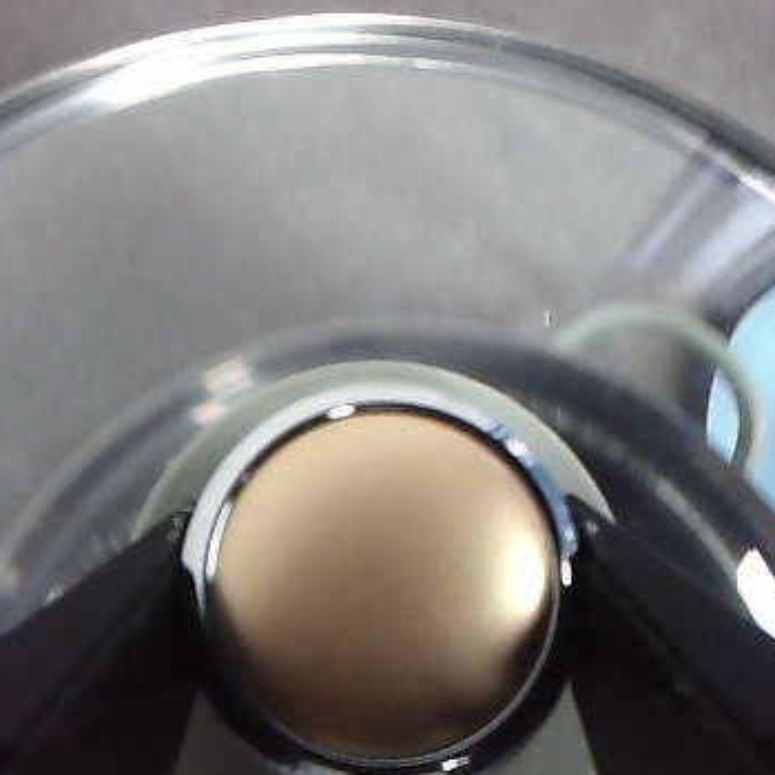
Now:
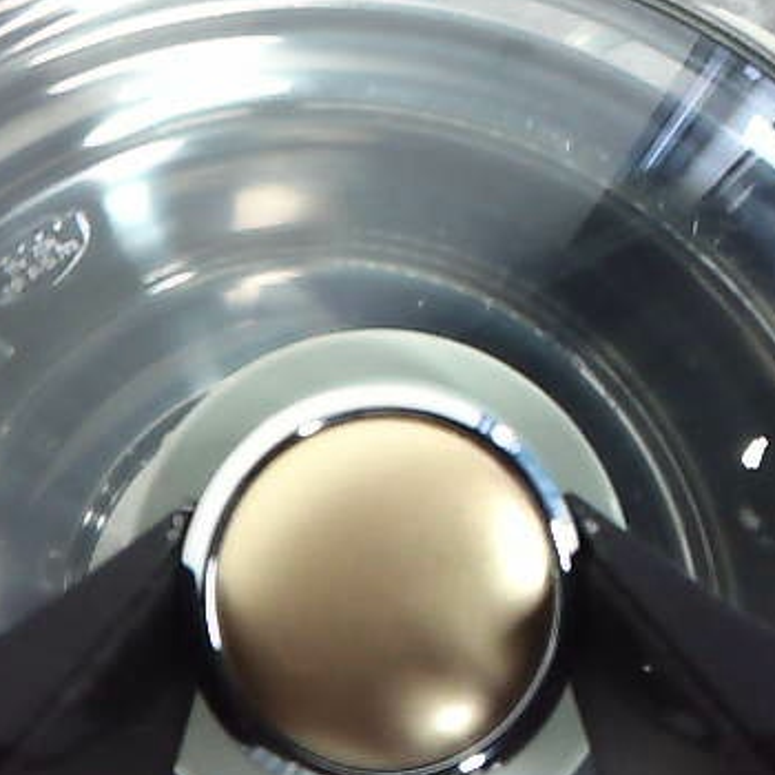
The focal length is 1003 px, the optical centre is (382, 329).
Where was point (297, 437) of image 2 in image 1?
moved
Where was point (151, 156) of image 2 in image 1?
hidden
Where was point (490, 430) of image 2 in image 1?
moved
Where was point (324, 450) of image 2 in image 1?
moved
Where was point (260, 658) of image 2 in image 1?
moved
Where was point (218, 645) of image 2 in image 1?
moved
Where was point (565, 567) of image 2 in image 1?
moved
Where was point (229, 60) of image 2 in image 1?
hidden
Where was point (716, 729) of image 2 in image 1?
on the gripper
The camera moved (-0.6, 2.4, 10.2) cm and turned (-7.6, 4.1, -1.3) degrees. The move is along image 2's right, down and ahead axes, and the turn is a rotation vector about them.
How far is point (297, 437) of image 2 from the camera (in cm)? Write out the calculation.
In image 1: it moved, so can't triangulate
Estimated depth ≈ 10.6 cm
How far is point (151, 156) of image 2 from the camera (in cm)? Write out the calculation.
In image 1: hidden, so can't triangulate
Estimated depth ≈ 15.5 cm
